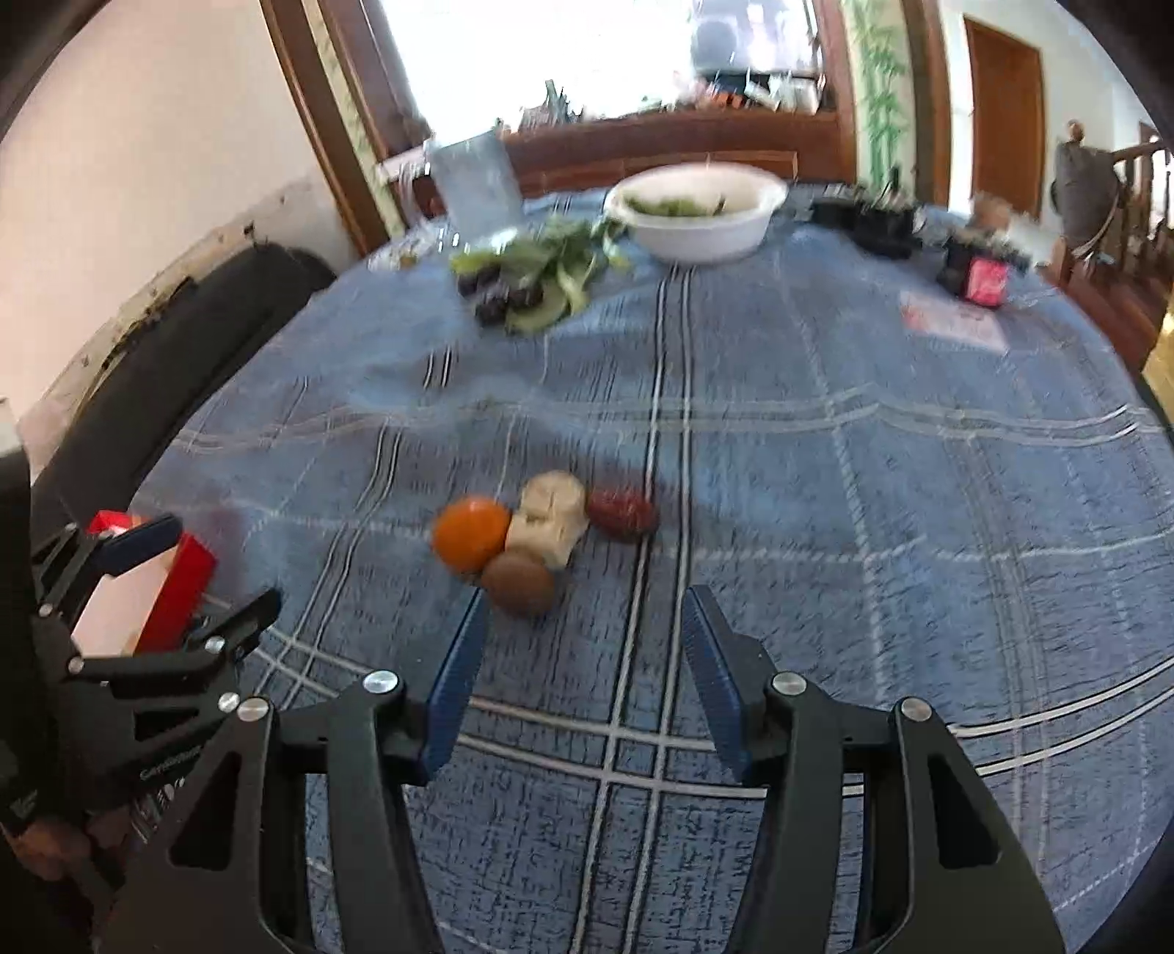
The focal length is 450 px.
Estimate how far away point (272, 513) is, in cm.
23.3
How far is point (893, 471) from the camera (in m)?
0.161
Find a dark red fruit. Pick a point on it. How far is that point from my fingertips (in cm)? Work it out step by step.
Where the fingertips would meet: at (586, 609), depth: about 12.9 cm
Dark red fruit: at (622, 514), depth: about 17.0 cm
Forward = object depth - fingertip depth = 17.0 - 12.9 = 4.1 cm
Right of the fingertips: about 1.4 cm
Down from the fingertips: about -2.6 cm
Total distance = sqrt(forward^2 + right^2 + down^2) = sqrt(4.1^2 + 1.4^2 + (-2.6)^2) = 5.1 cm
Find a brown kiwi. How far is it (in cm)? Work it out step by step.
Position in the image: (517, 583)
Opposite edges: (493, 558), (547, 611)
Size in pixels = sqrt((547 - 493)^2 + (611 - 558)^2) = 76 px
Physical size: about 2.7 cm
Distance = focal length * physical size / size in pixels = 450 * 2.7 / 76 = 16.0 cm
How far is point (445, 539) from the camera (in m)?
0.167
